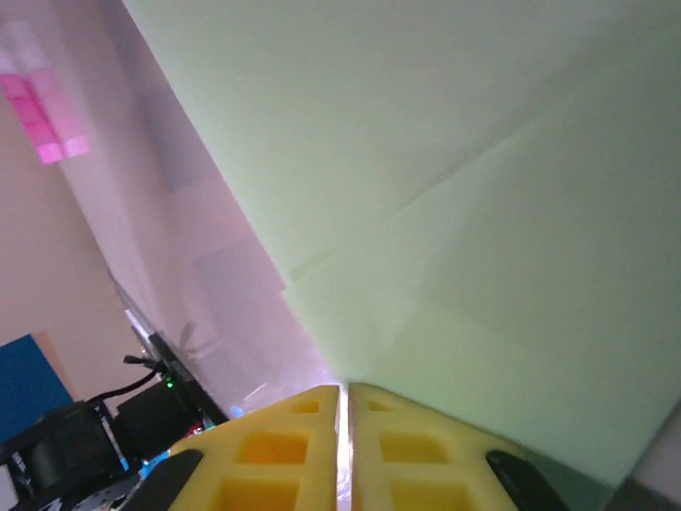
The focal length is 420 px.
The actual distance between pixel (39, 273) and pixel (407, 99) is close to 26 inches.
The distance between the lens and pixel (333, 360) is 4 inches.
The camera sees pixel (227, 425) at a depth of 3 inches.
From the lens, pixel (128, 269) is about 17 inches away.
